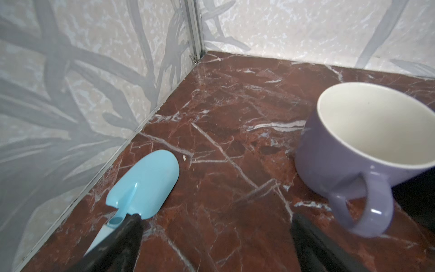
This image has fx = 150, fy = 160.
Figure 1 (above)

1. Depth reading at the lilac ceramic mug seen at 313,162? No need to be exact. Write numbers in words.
Fifteen centimetres
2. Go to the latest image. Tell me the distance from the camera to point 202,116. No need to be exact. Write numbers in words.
Twenty-seven centimetres
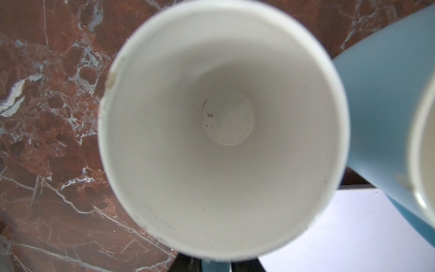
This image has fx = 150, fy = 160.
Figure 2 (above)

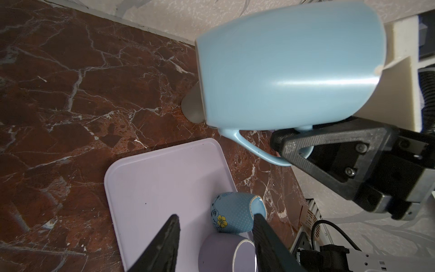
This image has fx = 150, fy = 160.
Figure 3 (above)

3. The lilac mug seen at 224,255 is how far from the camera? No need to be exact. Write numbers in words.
Twenty-six centimetres
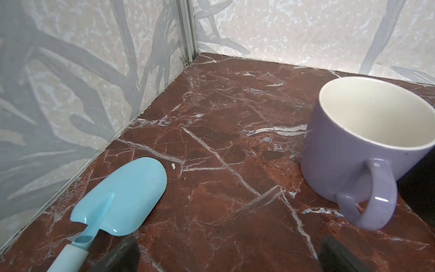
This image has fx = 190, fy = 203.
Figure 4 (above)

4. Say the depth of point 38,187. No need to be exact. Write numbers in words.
Twenty-five centimetres
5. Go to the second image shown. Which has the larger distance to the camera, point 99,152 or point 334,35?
Point 99,152
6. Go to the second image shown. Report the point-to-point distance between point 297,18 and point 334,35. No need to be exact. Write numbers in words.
Three centimetres
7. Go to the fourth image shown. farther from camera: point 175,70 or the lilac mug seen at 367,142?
Point 175,70
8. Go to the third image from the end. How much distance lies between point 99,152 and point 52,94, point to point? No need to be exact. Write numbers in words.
Eight centimetres
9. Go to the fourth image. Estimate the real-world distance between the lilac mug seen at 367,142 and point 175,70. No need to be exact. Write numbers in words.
Forty-three centimetres
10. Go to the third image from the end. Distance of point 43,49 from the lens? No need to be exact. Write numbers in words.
Sixteen centimetres
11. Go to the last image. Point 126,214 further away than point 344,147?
Yes
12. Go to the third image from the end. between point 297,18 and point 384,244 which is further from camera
Point 384,244
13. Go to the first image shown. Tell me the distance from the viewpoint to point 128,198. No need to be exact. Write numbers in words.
Seventeen centimetres
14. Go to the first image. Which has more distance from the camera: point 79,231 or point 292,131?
Point 292,131
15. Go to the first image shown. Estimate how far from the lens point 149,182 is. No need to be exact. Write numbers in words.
Eighteen centimetres
